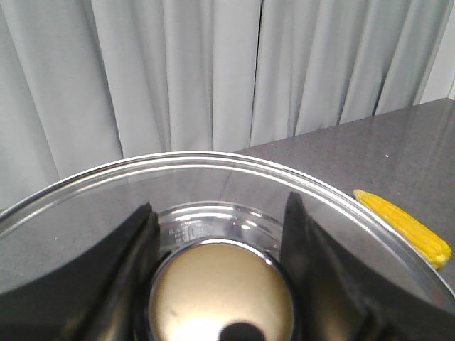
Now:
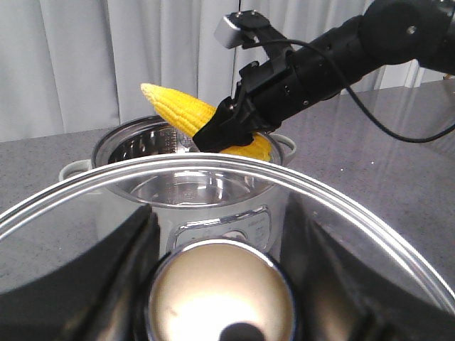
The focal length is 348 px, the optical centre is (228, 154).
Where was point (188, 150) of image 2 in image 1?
hidden
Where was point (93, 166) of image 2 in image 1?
hidden
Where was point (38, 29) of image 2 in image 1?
[20, 89]
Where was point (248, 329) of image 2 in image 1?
moved
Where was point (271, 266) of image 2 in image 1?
moved
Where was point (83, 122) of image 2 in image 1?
hidden
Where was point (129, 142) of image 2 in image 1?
hidden
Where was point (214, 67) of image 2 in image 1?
[230, 104]
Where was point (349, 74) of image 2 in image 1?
moved
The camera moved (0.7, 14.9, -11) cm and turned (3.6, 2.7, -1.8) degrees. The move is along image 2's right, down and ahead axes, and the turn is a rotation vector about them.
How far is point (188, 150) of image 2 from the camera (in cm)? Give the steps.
In image 1: hidden, so can't triangulate
Depth: about 54.3 cm
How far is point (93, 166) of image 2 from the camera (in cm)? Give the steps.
In image 1: hidden, so can't triangulate
Depth: about 39.1 cm
